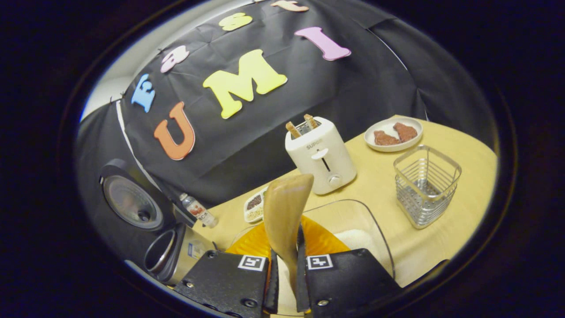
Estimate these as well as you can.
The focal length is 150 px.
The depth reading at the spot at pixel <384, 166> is 297 millimeters.
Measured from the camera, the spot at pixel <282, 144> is 632 millimeters away.
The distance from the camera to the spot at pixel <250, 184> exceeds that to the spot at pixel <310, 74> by 189 millimeters.
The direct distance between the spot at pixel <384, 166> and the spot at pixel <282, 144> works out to 441 millimeters.
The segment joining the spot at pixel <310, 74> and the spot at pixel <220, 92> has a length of 444 millimeters.
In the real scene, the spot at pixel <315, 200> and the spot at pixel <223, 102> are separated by 625 millimeters, point to point.
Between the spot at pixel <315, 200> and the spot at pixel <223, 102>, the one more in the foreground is the spot at pixel <315, 200>.
